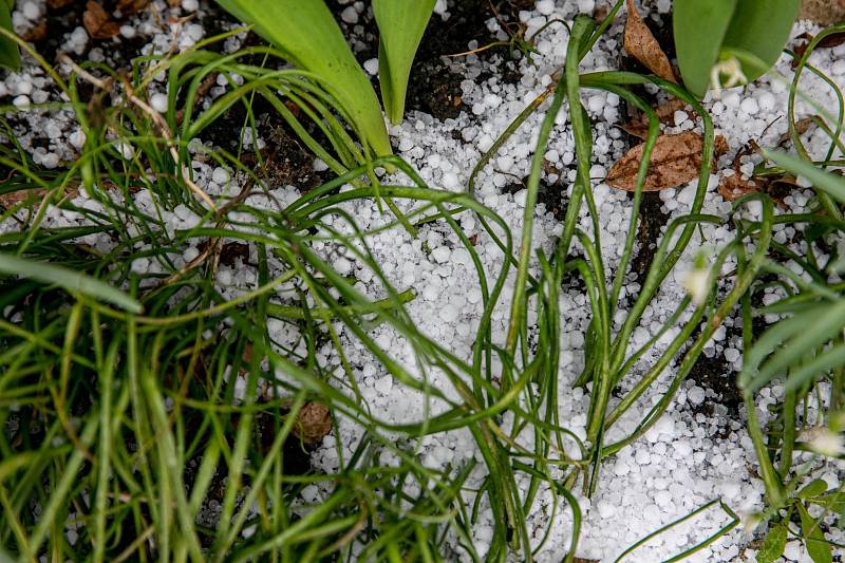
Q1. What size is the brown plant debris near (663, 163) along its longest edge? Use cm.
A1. 5.3 cm.

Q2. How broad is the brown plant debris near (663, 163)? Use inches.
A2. 0.8 in.

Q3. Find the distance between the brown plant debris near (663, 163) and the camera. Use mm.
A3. 386 mm.

